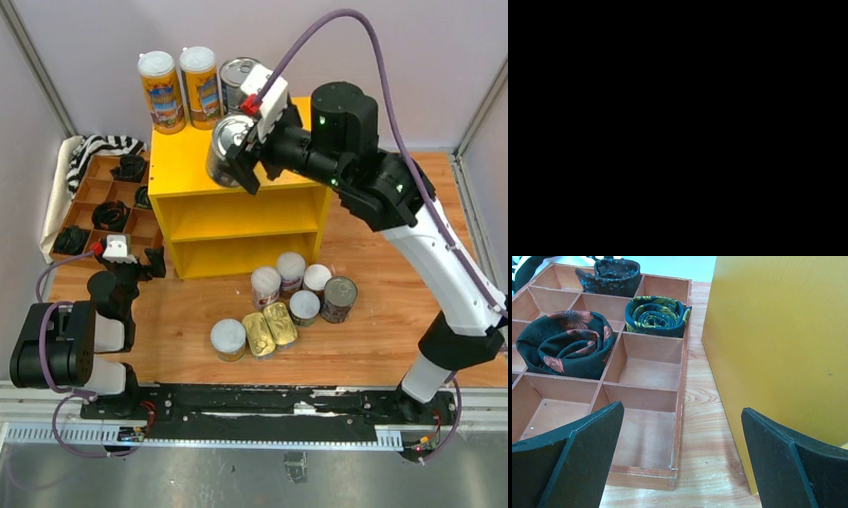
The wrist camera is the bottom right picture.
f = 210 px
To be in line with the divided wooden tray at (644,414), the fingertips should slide 4.8cm left.
